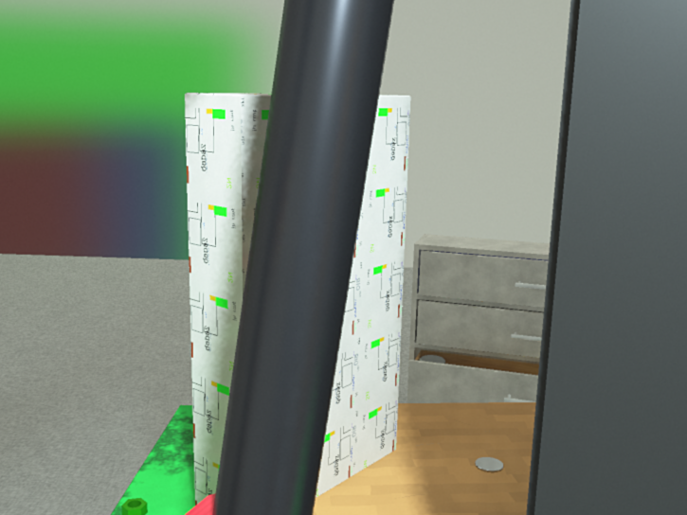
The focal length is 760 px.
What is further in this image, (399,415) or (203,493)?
(399,415)

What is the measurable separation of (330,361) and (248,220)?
20.7 cm

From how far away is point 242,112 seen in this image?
46.5 centimetres

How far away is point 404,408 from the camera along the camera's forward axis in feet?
2.481

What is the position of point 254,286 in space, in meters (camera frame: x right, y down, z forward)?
(-0.034, 0.011, 0.289)

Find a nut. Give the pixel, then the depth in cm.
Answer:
(135, 508), 55.3 cm

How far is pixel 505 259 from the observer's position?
6.732ft

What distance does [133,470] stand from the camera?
2.325m

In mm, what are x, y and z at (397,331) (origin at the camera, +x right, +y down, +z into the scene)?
(46, 63, 640)

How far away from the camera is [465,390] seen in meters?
2.057

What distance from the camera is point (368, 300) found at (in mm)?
600

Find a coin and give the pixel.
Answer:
(489,465)

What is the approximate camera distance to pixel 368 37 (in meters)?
0.275

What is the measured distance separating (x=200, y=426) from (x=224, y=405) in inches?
1.37

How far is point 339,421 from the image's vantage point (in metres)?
0.596

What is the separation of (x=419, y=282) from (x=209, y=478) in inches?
63.94

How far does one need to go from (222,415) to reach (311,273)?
0.272 m
